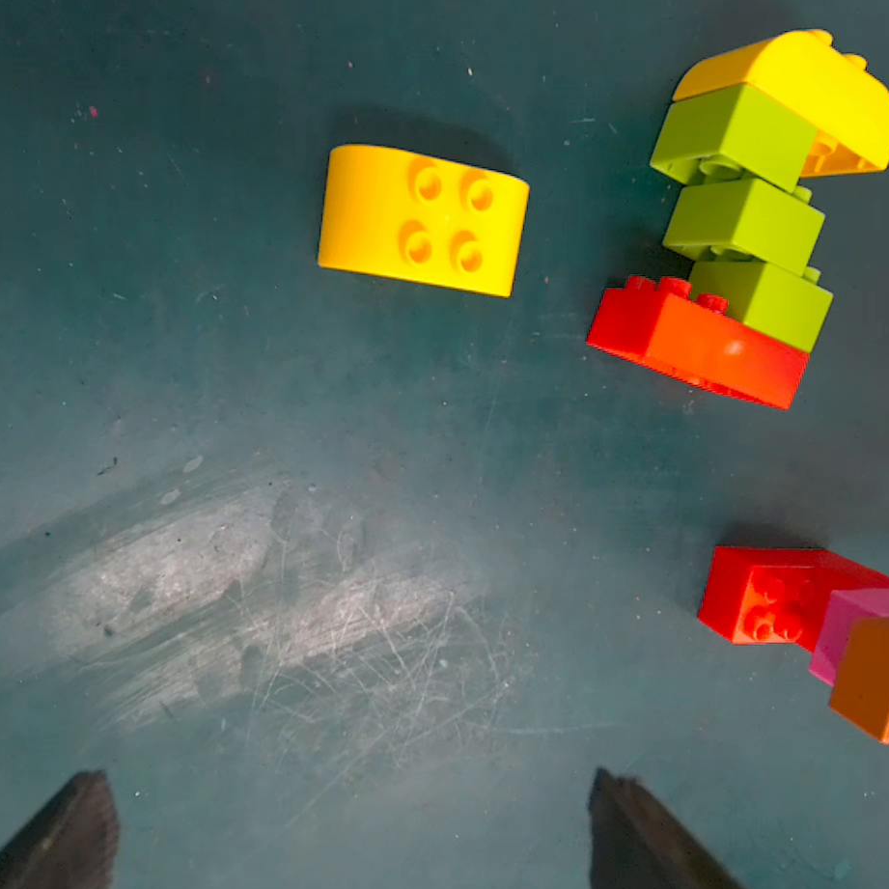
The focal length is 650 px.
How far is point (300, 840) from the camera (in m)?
0.25
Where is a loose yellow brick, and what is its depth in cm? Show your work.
Pixel: (424, 218)
Edges: (324, 202), (521, 235)
Apparent span = sqrt((521 - 324)^2 + (235 - 202)^2) = 200 px
Actual span ≈ 5.9 cm
Depth = focal length * actual span / apparent span = 650 * 5.9 / 200 = 19.2 cm
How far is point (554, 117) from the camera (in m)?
0.21
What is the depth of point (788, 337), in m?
0.21
